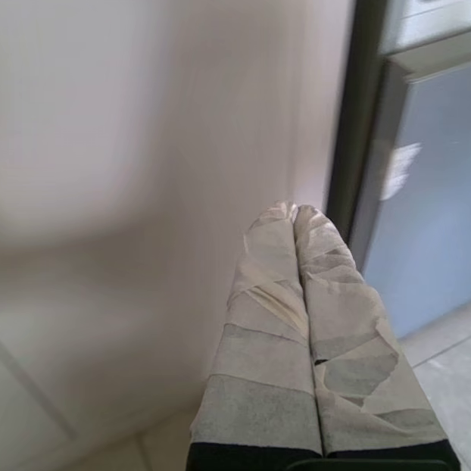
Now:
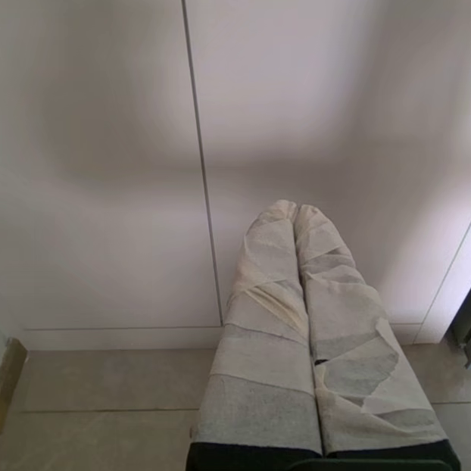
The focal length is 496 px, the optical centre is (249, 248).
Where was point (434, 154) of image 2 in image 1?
[223, 203]
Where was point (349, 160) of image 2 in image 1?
[137, 237]
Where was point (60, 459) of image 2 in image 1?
out of view
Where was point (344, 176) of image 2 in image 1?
[139, 253]
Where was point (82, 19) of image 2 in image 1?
out of view
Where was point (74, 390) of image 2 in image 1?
out of view
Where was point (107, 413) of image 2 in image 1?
out of view
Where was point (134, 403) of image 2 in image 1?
out of view
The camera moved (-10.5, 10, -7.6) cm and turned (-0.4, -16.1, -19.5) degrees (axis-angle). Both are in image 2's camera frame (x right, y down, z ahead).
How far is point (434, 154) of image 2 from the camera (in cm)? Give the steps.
In image 1: (223, 203)
Lens distortion: small
Without the rotation = (223, 203) rotated by (0.4, 16.1, 19.5) degrees = (380, 216)
Parallax in y = 216 - 154 = 62 px
Pixels from centre = 216 - 248 = -32 px
Depth = (focal length * move down - pixels from centre * move ahead) / parallax = (496 * 10 - (-32) * (-7.6)) / 62 = (4960 - 243.2) / 62 = 4716.8 / 62 = 76.1 cm
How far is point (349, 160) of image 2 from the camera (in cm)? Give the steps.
In image 1: (137, 237)
Lens distortion: small
Without the rotation = (137, 237) rotated by (0.4, 16.1, 19.5) degrees = (286, 221)
Parallax in x = 286 - 349 = -63 px
Pixels from centre = 286 - 249 = 37 px
Depth = (focal length * move right - pixels from centre * move ahead) / parallax = (496 * (-10.5) - 37 * (-7.6)) / (-63) = (-5208 - (-281.2)) / (-63) = -4926.8 / (-63) = 78.2 cm
